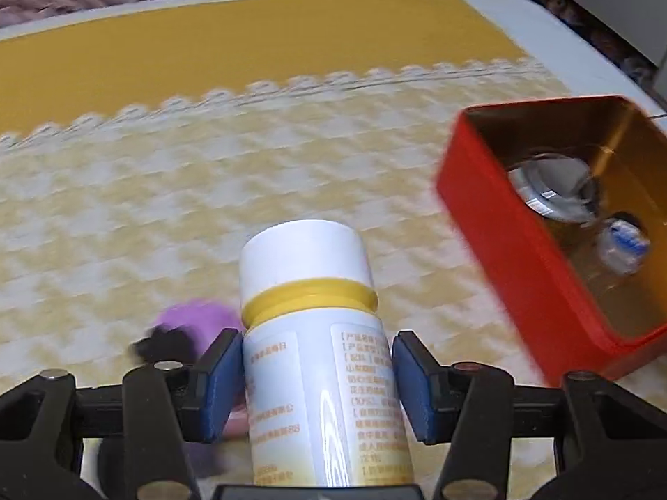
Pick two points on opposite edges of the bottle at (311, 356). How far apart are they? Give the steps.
Actual size ≈ 3.9 cm
Endpoints: (244, 364), (388, 348)
Size in the image = √((388 − 244)² + (364 − 348)²) = 145 px
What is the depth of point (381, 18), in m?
0.520
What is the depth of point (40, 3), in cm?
81.5
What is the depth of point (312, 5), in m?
0.523
